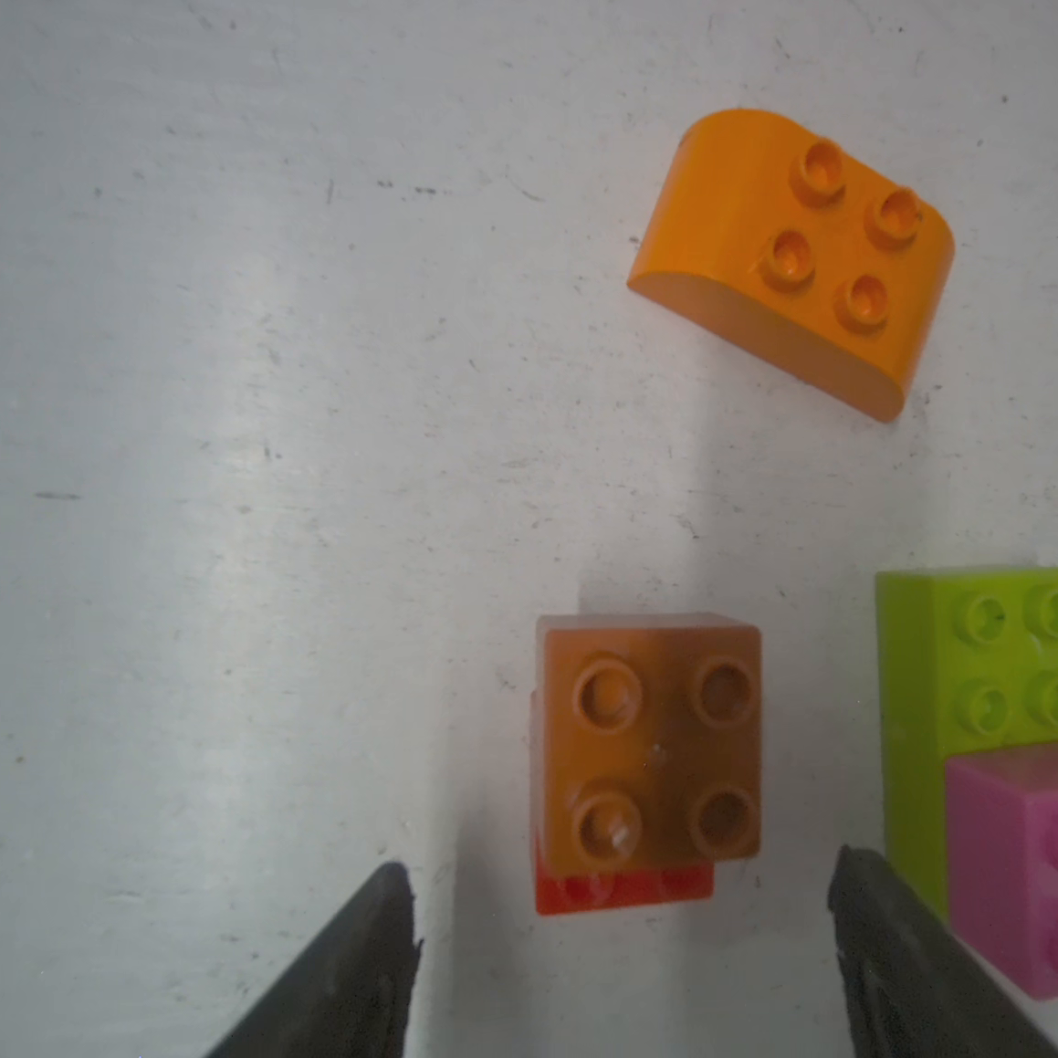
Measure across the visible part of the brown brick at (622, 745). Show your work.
Real size ≈ 3.5 cm
Endpoints: (533, 745), (759, 745)
Size in the image = 759 - 533 = 226 px
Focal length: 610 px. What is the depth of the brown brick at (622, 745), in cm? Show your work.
Depth = focal length × real size / size in the image = 610 × 3.5 / 226 = 9.4 cm
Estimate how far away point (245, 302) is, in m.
0.111
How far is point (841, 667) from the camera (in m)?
0.133
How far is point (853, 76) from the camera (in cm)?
13.6
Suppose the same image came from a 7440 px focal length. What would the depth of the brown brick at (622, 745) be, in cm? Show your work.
Depth = focal length × real size / size in the image = 7440 × 3.5 / 226 = 115.2 cm
